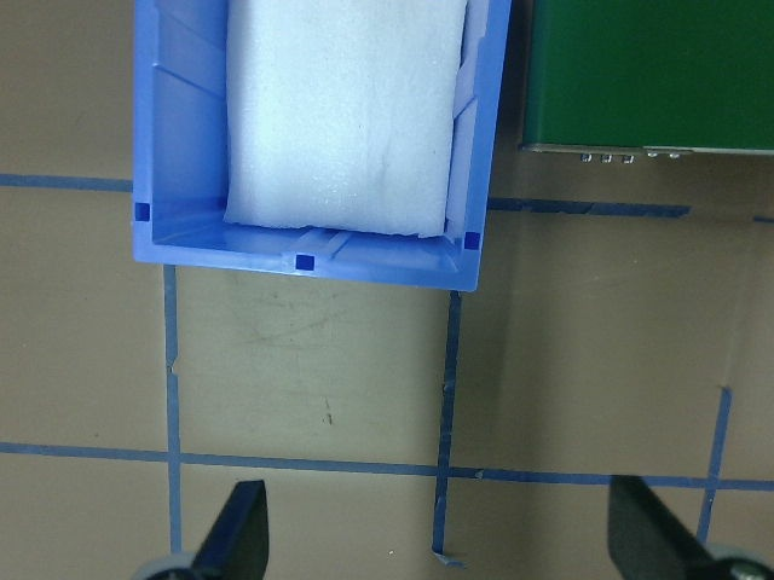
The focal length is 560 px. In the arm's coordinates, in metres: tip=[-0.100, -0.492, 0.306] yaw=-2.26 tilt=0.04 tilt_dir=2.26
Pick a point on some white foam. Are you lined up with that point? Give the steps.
White foam: pixel (342, 83)
Spot straight below the gripper: (410, 305)
Gap right in the picture: about -0.046 m
Gap up in the picture: about 0.171 m
Picture right, in the arm's axes = (cos(yaw), sin(yaw)) = (cos(-2.26), sin(-2.26)) = (-0.636, -0.772)
Picture up, in the arm's axes = (-sin(yaw), cos(yaw)) = (0.772, -0.636)
Move = gap right * picture right + gap up * picture up = -0.046 * (-0.636, -0.772) + 0.171 * (0.772, -0.636) = (0.161, -0.073) m
Target = tip + move = (-0.100, -0.492) + (0.161, -0.073) = (0.061, -0.565) m
Length of the move = sqrt(0.161^2 + (-0.073)^2) = 0.177 m
Lined up (within 0.02 m)? 0.177 >= 0.02, so no
